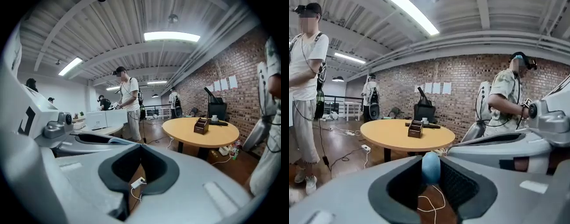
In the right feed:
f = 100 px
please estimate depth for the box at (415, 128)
About 81.6 centimetres.
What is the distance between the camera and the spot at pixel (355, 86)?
About 419.2 centimetres.
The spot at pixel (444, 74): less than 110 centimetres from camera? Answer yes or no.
No.
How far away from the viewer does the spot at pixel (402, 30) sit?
About 173.9 centimetres.
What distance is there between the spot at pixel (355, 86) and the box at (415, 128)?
About 528.6 centimetres.
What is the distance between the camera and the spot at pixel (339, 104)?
About 333.0 centimetres.
